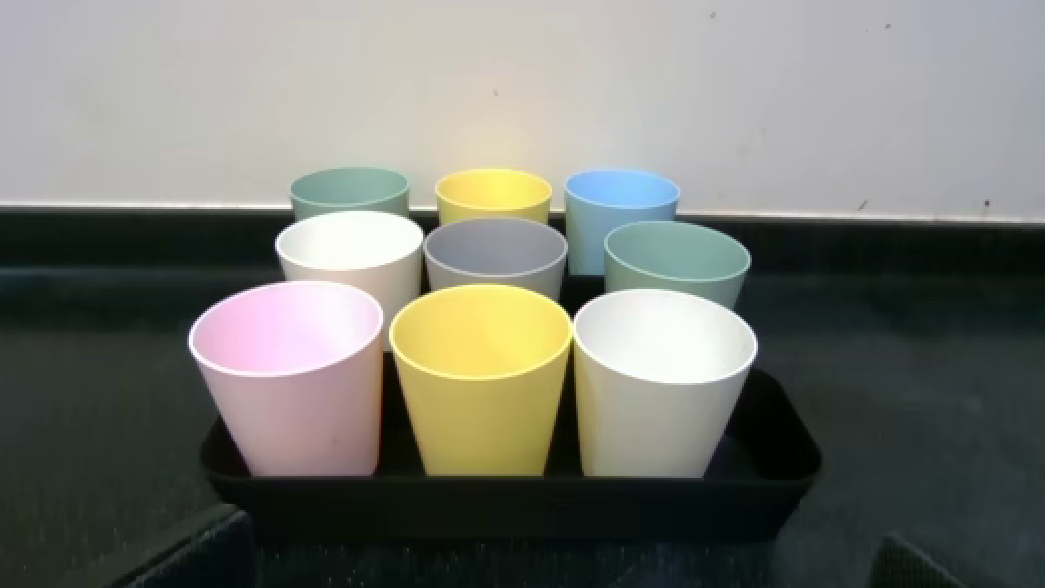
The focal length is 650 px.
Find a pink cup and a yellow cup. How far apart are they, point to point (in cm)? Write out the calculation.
Pink cup: at (288, 339), depth ~ 27.8 cm
Yellow cup: at (483, 335), depth ~ 29.6 cm
Gap in the image plane ~ 8.3 cm
Depth gap = 29.6 - 27.8 = 1.8 cm
Distance = sqrt(gap in the image plane**2 + depth gap**2) = sqrt(8.3**2 + 1.8**2) = 8.5 cm
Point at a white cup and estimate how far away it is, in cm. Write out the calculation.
Pixel: (665, 355)
Edges: (666, 292), (666, 477)
Span in the image = 477 - 292 = 185 px
Real span ~ 8.4 cm
Depth = focal length * real span / span in the image = 650 * 8.4 / 185 = 29.5 cm
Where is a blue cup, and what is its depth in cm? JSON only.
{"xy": [603, 188], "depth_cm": 43.6}
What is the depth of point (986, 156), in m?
0.482
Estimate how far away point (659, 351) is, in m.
0.302
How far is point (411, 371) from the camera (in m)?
0.242
